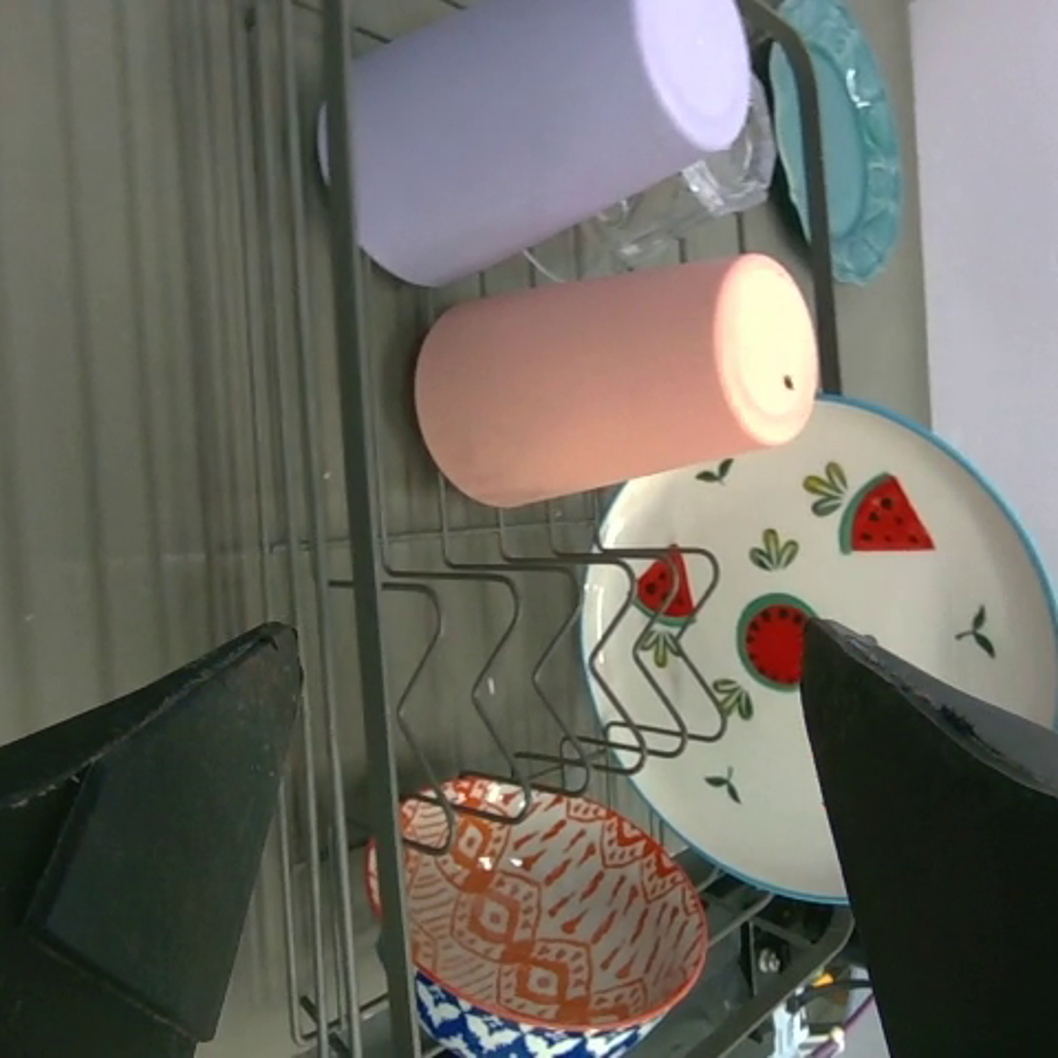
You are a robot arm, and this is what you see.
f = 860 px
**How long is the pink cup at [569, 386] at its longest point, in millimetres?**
Roughly 144mm at its longest.

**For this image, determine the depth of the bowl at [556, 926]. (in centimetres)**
About 32.9cm from the camera.

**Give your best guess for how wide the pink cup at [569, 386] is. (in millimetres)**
I'd put it at 66mm.

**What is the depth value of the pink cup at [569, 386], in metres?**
0.284m, roughly.

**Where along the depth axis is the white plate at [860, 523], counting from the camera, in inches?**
I'd say 13.3in.

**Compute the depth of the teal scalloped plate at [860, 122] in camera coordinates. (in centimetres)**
Approximately 66.5cm.

